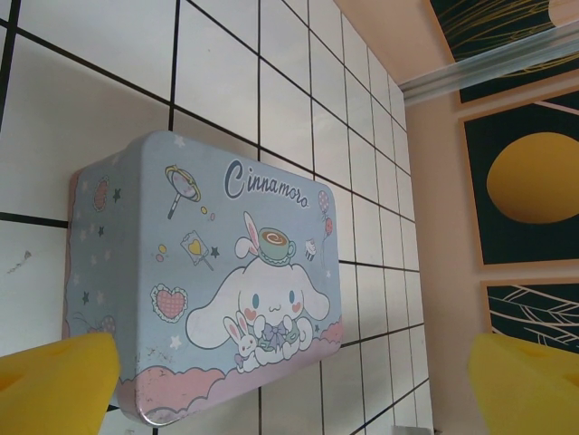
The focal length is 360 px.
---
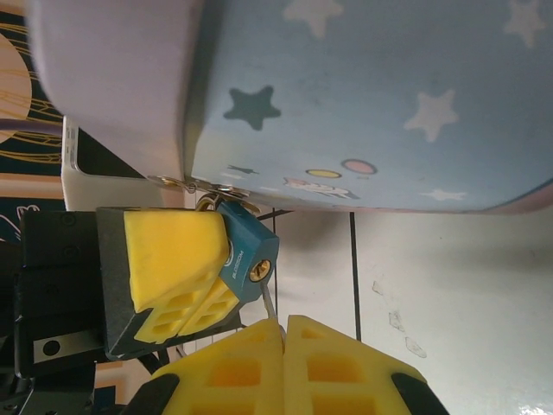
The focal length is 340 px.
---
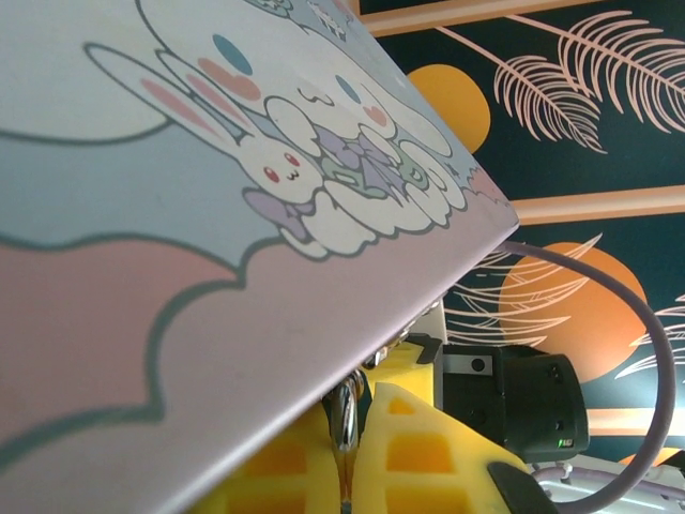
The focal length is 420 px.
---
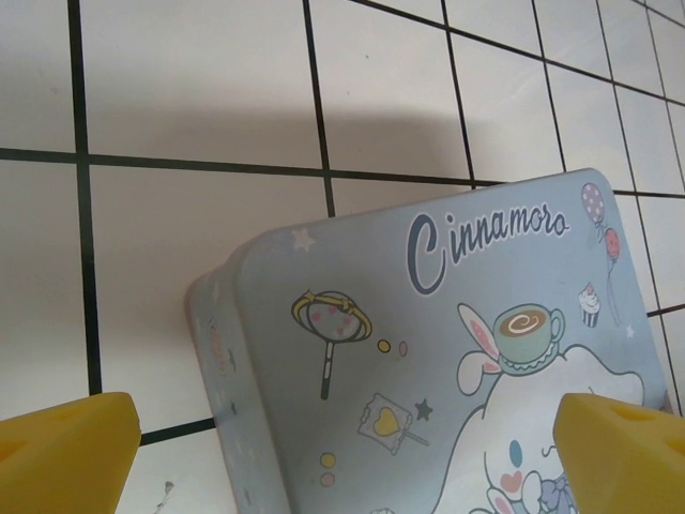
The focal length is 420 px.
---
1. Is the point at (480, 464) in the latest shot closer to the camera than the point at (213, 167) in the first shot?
Yes
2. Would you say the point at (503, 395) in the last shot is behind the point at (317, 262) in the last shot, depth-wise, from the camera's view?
Yes
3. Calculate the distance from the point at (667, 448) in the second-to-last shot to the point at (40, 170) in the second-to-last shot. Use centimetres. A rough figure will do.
88 cm
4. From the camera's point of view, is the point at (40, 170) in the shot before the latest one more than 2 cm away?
Yes
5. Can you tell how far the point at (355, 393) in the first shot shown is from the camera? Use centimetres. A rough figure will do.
43 cm
